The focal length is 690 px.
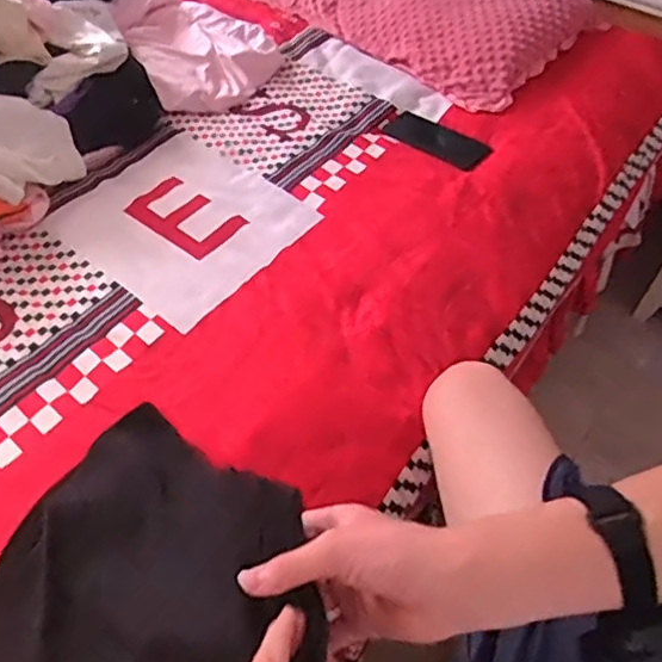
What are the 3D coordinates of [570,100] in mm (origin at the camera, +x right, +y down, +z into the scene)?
(398, -385, 1160)

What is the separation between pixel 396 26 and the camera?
49.21 inches

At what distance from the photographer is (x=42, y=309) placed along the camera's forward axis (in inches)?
32.76

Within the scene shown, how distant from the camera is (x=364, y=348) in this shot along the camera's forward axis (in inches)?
33.27

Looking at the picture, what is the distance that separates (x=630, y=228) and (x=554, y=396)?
341 millimetres

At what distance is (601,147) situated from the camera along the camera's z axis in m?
1.118

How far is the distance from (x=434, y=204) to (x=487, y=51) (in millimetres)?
345

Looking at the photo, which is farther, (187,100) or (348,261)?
(187,100)

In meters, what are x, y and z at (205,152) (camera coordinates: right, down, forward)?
(-0.199, -0.284, 1.064)

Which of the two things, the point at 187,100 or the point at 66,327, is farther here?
the point at 187,100

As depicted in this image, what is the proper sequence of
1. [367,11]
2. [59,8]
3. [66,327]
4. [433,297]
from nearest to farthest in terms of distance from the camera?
1. [66,327]
2. [433,297]
3. [59,8]
4. [367,11]

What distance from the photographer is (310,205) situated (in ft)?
3.294

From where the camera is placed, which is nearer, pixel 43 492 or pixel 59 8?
pixel 43 492

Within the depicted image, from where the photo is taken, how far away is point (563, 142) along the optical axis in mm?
1103

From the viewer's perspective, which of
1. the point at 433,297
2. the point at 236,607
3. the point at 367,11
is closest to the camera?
the point at 236,607

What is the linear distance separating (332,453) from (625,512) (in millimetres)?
372

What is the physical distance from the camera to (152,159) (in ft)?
3.402

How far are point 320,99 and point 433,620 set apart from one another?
0.951m

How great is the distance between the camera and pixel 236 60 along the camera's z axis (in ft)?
3.866

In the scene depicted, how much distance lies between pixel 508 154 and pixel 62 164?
67.9 cm

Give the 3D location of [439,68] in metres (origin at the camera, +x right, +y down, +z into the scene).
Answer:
(0.188, -0.455, 1.181)

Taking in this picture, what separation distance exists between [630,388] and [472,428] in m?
0.783

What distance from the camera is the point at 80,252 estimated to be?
89.9 centimetres
